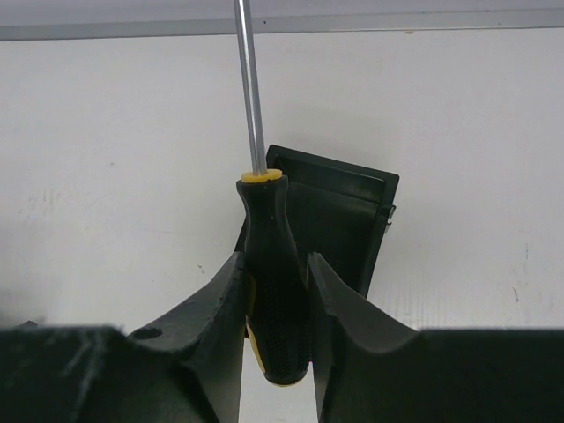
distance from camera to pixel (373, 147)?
The distance between the lens and pixel (373, 147) is 41.3 centimetres.
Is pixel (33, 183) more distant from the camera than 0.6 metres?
no
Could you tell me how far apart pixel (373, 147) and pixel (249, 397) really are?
Between pixel (373, 147) and pixel (249, 397), the distance is 29.0 centimetres.
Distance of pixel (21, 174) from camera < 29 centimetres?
no
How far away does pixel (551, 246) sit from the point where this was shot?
Pixel (551, 246) appears at a camera distance of 36.1 centimetres.
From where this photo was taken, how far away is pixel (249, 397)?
The z-distance from the camera to pixel (249, 397) is 38.0 centimetres.
